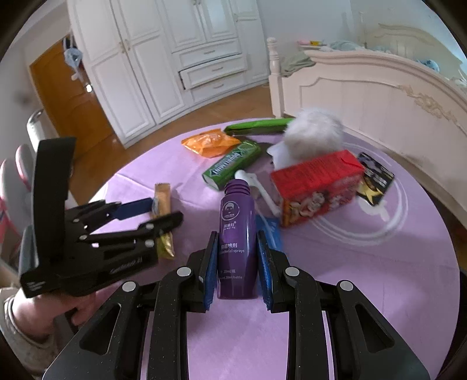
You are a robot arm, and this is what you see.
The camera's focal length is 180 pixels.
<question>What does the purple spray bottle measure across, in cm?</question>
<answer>Approximately 2.3 cm.</answer>
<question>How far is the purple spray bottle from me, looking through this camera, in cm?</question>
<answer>Close to 10.1 cm.</answer>
